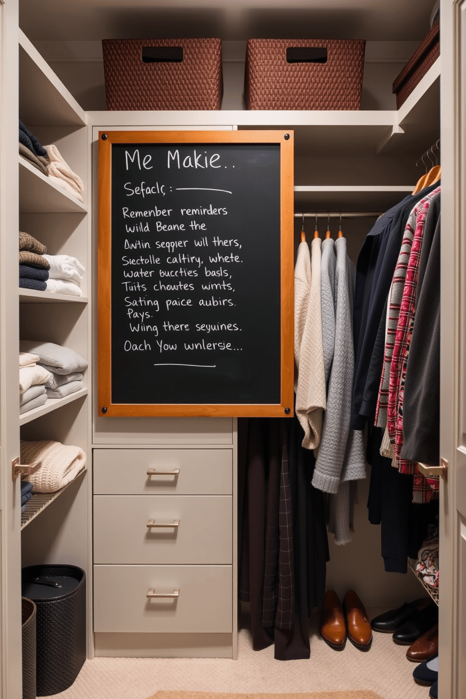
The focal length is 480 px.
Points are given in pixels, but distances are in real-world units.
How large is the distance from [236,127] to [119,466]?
1.32 metres

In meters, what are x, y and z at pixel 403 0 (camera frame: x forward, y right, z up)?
(1.76, 0.62, 1.26)

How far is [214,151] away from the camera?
175 cm

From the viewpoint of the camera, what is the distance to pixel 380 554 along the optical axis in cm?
219

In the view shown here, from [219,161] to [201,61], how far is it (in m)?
0.36

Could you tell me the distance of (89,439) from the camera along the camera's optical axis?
1811 millimetres

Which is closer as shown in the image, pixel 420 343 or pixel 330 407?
pixel 420 343

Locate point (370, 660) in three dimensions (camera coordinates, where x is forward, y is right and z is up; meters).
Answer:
(1.81, 0.52, -1.17)

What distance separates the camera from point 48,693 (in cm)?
163

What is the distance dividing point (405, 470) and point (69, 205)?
4.50 feet

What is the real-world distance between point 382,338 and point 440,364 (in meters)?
0.33

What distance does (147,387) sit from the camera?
1.77m

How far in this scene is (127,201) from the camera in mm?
1767

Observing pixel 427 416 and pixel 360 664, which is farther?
pixel 360 664

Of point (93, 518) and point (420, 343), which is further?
point (93, 518)

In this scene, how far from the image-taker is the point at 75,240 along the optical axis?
5.88ft

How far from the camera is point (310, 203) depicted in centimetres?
205

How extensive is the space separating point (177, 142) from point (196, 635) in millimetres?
1827

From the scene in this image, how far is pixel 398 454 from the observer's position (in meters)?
1.32

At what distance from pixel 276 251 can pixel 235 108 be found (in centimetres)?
77

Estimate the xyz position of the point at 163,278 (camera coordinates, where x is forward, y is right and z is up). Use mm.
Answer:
(1771, -255, 259)
